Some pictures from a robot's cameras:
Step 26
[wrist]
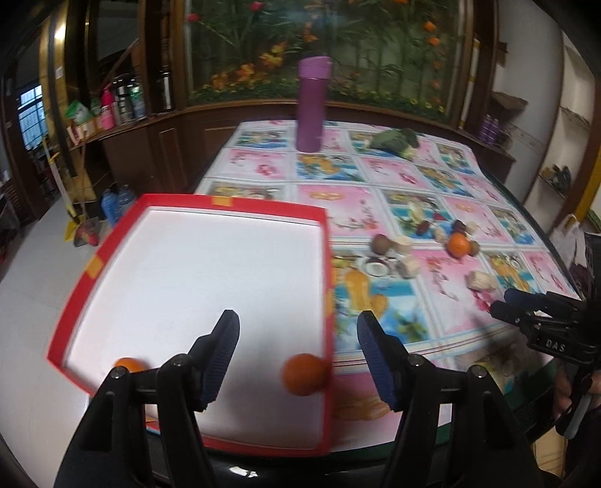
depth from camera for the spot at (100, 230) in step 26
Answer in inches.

54.2 in

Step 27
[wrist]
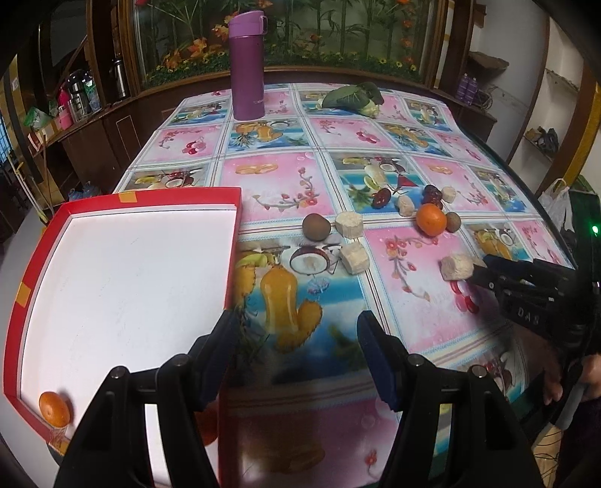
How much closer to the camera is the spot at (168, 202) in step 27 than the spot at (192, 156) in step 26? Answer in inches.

43.7 in

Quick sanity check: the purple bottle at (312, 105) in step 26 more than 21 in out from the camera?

nope

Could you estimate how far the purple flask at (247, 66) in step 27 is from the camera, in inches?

11.6 in

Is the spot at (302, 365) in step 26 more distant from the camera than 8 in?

nope

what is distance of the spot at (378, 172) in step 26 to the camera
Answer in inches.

17.0 in

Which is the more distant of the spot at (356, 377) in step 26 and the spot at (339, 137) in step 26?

the spot at (339, 137) in step 26

